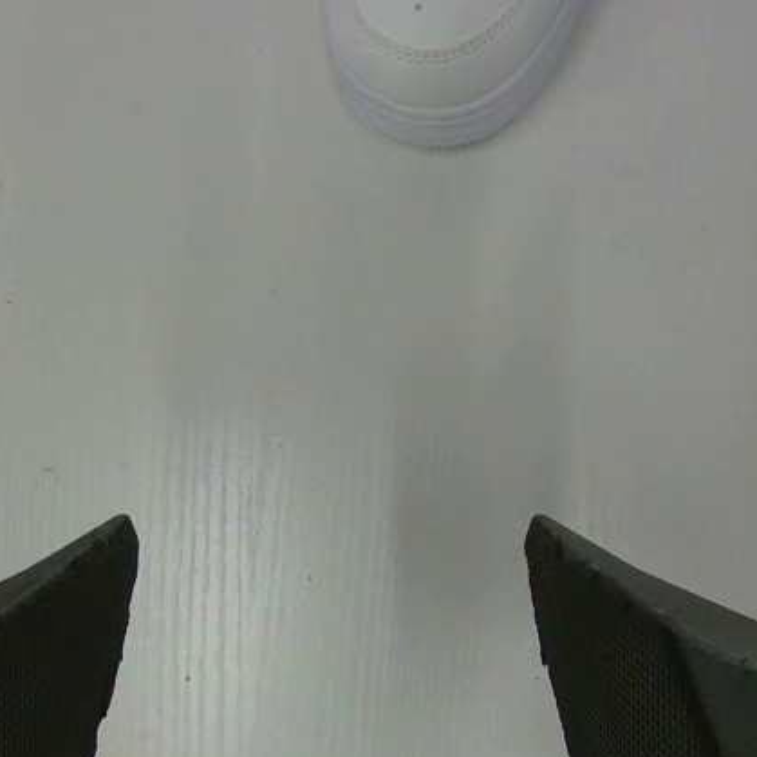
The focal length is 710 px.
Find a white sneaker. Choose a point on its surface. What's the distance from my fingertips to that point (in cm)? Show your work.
Where the fingertips would meet: pixel (326, 534), depth ≈ 14.9 cm
White sneaker: pixel (438, 73), depth ≈ 21.9 cm
Ahead = object depth - fingertip depth = 21.9 - 14.9 = 7.0 cm
Right of the fingertips ≈ 3.4 cm
Down from the fingertips ≈ -13.4 cm
Total distance = sqrt(ahead^2 + right^2 + down^2) = sqrt(7.0^2 + 3.4^2 + (-13.4)^2) = 15.5 cm
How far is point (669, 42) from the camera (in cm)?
24.7
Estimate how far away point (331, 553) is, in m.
0.257
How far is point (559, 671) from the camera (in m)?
0.127
